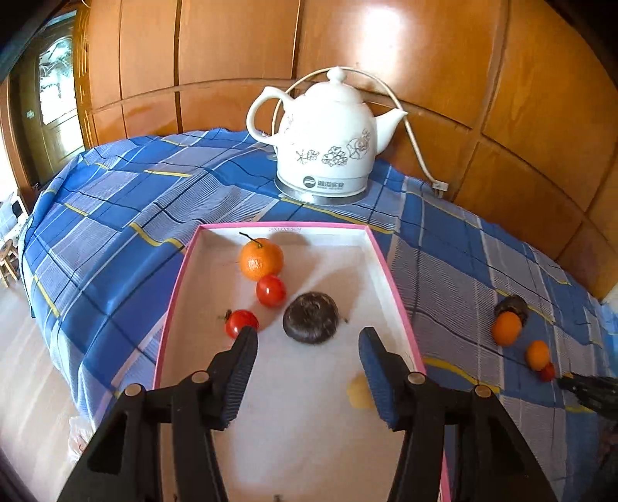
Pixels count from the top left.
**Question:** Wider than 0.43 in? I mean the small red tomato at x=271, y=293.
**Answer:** Yes

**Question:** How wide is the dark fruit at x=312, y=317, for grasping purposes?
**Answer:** Approx. 1.6 in

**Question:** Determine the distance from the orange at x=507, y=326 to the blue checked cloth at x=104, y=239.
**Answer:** Approx. 20.8 in

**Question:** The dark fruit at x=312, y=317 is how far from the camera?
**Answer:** Approx. 6.9 in

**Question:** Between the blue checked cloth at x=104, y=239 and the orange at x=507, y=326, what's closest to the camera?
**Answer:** The orange

